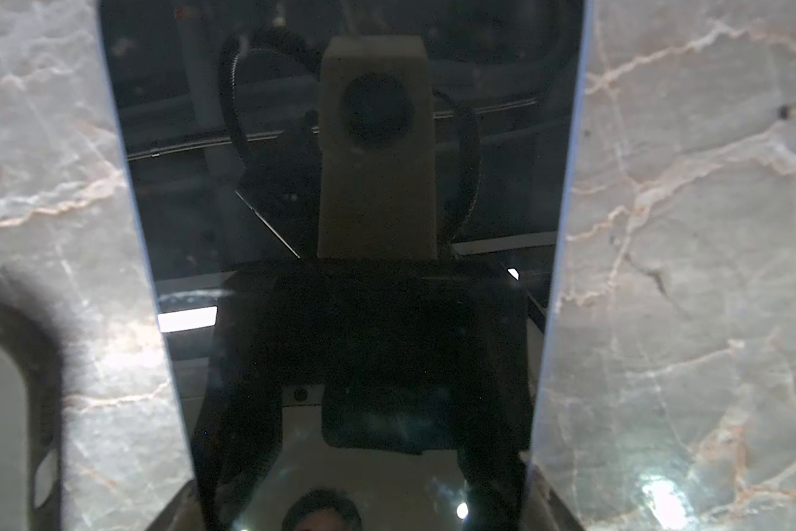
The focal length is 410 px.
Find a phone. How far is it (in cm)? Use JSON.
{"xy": [301, 157], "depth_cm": 7.1}
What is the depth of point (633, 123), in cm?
7.0
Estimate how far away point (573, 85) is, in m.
0.07
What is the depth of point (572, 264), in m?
0.08
